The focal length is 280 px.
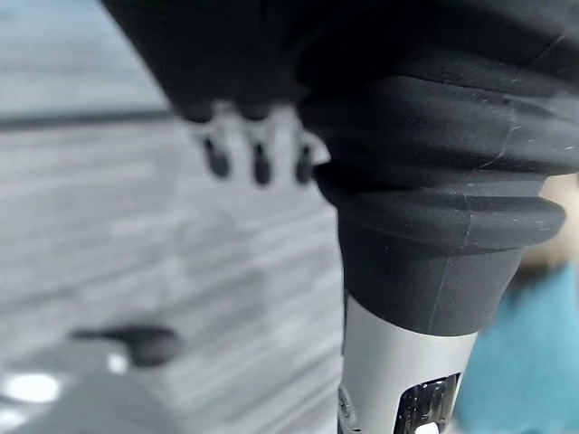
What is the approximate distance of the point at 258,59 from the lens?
0.424 ft

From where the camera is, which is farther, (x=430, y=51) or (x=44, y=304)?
(x=44, y=304)

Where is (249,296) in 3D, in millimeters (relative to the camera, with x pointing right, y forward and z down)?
(-102, 618, 138)

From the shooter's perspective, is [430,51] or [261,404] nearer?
[430,51]

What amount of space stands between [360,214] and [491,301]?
0.050 m

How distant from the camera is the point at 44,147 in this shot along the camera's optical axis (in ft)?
1.777

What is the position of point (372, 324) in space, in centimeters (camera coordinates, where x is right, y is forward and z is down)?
(2.7, 10.0, 3.2)

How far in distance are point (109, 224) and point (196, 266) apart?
0.181 meters

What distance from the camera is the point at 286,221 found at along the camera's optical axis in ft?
2.300

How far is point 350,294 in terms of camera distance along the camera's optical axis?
0.105m

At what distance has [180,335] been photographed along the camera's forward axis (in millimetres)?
545

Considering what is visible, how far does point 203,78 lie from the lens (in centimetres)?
10.6

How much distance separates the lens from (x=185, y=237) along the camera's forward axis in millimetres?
598

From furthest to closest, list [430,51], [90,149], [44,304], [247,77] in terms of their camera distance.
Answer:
[90,149]
[44,304]
[247,77]
[430,51]

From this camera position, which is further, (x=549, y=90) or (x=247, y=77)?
(x=247, y=77)

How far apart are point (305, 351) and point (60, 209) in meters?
0.567

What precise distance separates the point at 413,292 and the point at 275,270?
1.900 feet

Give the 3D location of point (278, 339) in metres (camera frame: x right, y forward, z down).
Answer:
(-0.039, 0.620, 0.233)

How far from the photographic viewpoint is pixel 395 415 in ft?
0.341

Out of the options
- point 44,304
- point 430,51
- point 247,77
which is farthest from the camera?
point 44,304

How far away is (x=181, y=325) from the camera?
1.807 feet

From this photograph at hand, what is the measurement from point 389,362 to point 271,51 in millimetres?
136

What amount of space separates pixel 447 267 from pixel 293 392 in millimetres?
633
